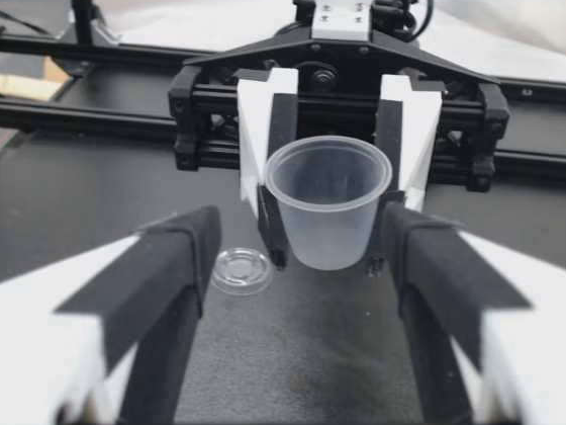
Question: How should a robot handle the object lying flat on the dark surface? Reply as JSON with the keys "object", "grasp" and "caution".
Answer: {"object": "clear round lid", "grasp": "pinch it gently by opposite sides of its rim", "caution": "avoid pressing hard, as thin plastic can bend or slip"}

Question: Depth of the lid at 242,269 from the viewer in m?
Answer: 0.488 meters

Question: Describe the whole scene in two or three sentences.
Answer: A translucent plastic cup is held between the black-and-white fingers of a gripper on the far side of a dark work surface. A small, clear, round lid lies on the surface to the left of the cup. In the foreground, the blurry fingers of another gripper frame the view, and black rails run across the background.

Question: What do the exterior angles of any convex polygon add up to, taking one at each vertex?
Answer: They always add up to 360 degrees.

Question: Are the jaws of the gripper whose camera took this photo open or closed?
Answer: They are open, with a wide gap between them.

